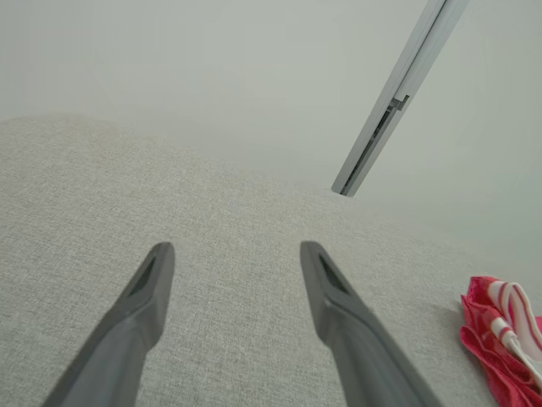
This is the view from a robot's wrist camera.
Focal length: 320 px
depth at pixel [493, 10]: 637 mm
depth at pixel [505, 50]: 674 mm
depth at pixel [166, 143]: 446 mm
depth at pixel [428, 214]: 872 mm
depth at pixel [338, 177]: 829 mm
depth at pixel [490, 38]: 663 mm
